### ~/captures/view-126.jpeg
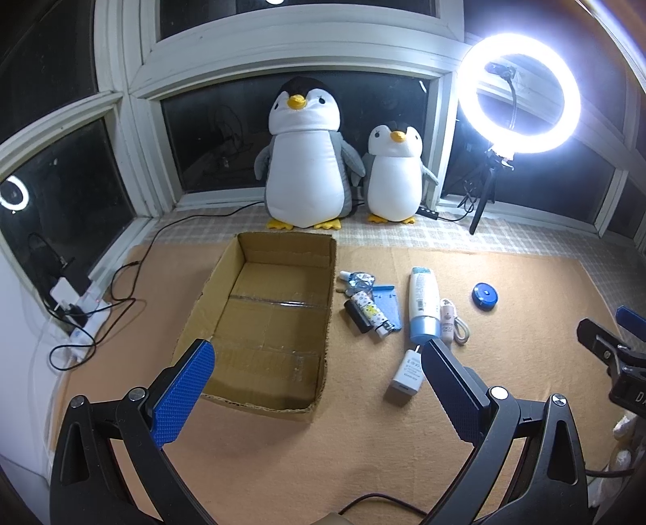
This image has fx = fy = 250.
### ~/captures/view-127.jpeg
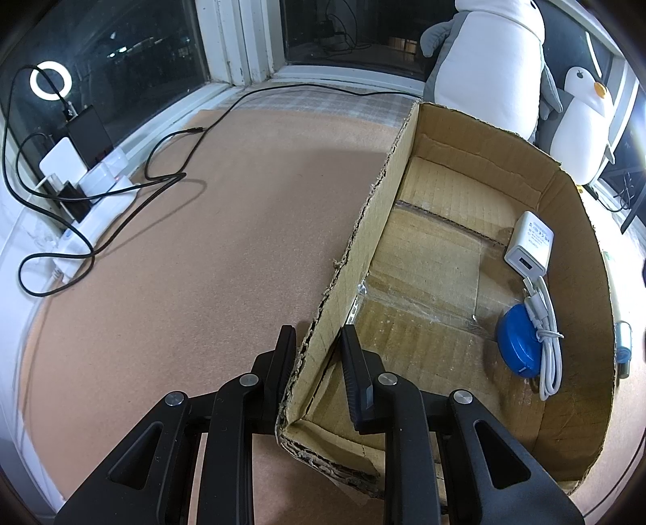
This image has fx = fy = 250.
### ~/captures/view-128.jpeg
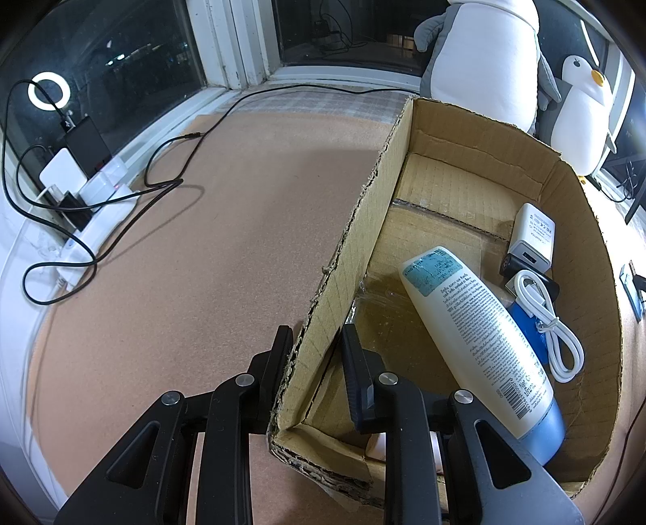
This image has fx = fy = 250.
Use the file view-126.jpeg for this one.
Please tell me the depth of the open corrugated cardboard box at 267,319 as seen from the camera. Approximately 13.5 inches
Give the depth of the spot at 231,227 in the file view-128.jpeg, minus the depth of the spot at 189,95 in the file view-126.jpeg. -9.6 inches
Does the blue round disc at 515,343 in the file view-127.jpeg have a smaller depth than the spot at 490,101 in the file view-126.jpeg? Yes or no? Yes
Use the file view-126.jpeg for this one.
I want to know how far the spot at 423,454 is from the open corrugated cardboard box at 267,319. Approximately 10.8 inches
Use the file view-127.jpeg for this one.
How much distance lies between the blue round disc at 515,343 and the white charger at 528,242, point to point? Approximately 3.0 inches
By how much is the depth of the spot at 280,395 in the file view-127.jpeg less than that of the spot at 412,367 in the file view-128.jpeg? 1.7 inches
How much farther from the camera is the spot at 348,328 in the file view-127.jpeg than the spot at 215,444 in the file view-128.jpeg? 2.6 inches
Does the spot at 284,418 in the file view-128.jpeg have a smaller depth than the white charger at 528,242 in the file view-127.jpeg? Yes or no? Yes
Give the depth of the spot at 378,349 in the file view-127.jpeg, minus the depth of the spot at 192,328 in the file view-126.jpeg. -5.9 inches
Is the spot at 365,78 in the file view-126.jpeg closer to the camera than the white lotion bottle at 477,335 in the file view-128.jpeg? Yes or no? No
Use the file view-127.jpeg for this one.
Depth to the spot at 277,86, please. Approximately 14.1 inches
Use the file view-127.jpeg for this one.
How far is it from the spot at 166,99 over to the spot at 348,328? Approximately 17.6 inches
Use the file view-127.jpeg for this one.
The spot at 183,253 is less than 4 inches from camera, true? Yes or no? No
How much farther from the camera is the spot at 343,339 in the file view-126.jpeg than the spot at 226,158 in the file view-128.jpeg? 3.3 inches
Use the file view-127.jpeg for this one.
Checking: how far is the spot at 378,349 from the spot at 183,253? Approximately 6.0 inches
